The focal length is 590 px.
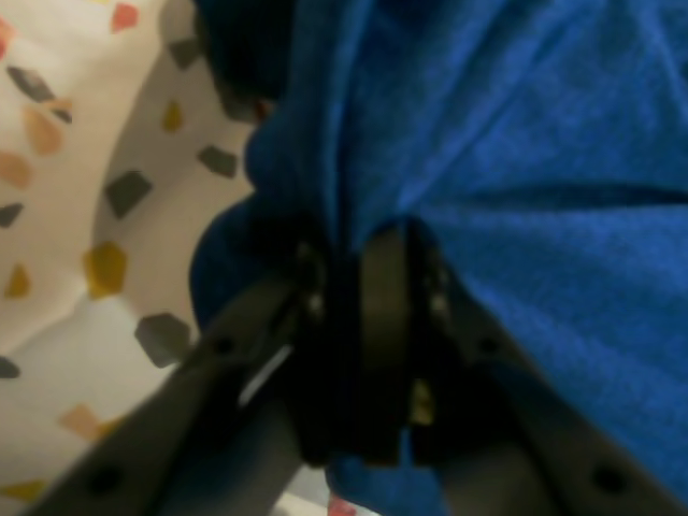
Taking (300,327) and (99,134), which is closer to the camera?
(300,327)

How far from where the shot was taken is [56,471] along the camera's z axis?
0.149m

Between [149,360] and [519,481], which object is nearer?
[519,481]

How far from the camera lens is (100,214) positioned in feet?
0.501

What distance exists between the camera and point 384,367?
0.097 metres

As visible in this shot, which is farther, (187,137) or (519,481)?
(187,137)

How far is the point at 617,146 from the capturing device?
172 millimetres

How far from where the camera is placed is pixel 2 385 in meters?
0.147

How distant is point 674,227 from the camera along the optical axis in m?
0.174

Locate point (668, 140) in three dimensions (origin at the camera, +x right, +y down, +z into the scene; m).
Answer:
(0.099, -0.036, 0.177)

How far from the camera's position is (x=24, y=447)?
0.147 meters

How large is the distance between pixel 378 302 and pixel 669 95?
13.1 centimetres

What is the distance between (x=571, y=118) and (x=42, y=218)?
14.4cm

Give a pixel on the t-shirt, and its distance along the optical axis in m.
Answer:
(686, 219), 0.176 m

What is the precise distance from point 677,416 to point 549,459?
0.465 feet

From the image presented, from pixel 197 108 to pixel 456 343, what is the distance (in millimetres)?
106

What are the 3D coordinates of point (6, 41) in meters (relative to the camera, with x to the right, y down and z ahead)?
(-0.081, -0.052, 0.146)

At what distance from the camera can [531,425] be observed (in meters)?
0.070
